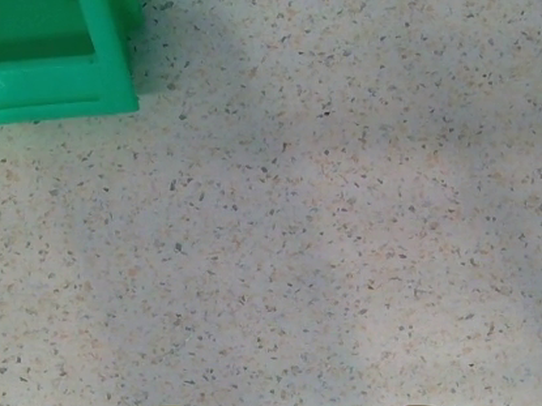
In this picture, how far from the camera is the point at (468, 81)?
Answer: 266 millimeters
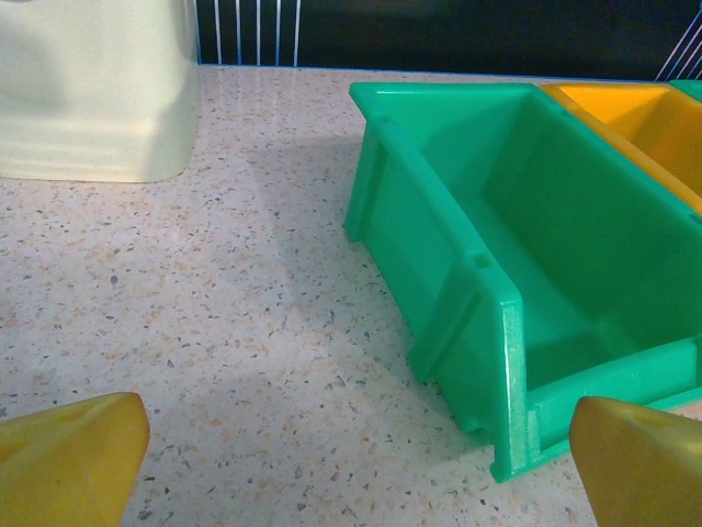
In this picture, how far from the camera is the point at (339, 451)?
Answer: 169 millimeters
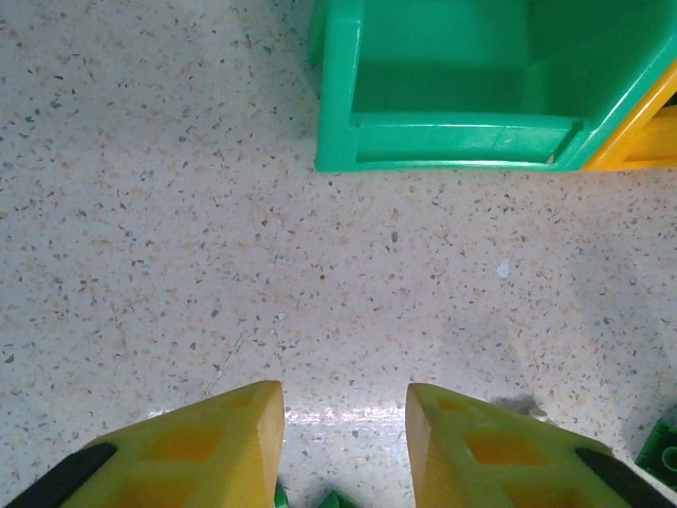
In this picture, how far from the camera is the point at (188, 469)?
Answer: 57 millimeters
